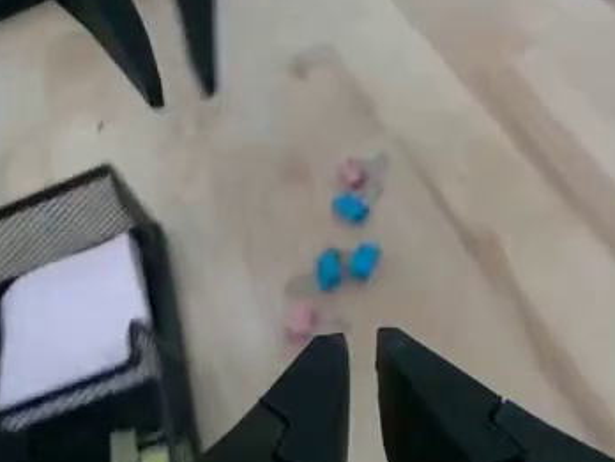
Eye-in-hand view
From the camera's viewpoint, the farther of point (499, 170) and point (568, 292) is point (499, 170).
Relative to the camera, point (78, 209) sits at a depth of 0.265 m.
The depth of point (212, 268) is 0.276 m.
